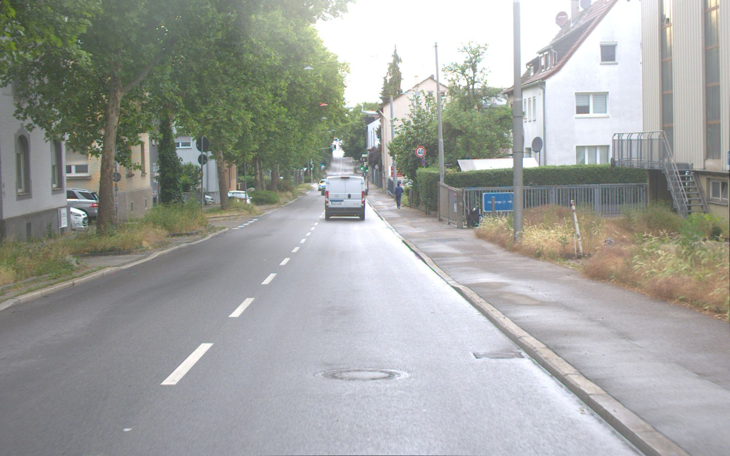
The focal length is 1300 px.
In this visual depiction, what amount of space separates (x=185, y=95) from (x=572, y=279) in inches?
1053

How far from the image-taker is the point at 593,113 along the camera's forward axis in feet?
231

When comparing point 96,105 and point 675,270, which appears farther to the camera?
point 96,105

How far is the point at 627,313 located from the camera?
15.5 m

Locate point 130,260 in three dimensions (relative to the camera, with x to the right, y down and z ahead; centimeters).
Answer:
(-534, 84, 2992)

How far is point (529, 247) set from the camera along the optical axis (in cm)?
3053

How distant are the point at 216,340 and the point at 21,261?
9381 millimetres

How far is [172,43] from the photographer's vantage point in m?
37.0

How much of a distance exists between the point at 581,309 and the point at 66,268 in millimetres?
10851

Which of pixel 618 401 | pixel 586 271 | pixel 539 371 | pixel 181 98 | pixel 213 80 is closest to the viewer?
pixel 618 401

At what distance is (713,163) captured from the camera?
42.3m

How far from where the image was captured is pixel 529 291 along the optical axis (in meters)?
19.5

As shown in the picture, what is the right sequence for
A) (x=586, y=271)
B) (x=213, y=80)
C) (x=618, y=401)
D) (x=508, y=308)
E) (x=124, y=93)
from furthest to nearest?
(x=213, y=80) → (x=124, y=93) → (x=586, y=271) → (x=508, y=308) → (x=618, y=401)

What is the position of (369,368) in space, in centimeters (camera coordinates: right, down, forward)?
(7, 131, 1181)

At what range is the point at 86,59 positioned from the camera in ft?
107

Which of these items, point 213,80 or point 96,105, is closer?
point 96,105

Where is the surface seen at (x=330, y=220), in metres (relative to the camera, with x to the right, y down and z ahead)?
(-1.50, -0.13, 60.19)

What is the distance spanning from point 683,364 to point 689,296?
5.55m

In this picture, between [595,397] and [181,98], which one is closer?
[595,397]

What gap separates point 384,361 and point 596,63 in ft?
196

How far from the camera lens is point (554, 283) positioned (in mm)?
20851

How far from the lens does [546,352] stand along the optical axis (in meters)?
12.5

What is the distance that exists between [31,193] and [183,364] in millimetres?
36546
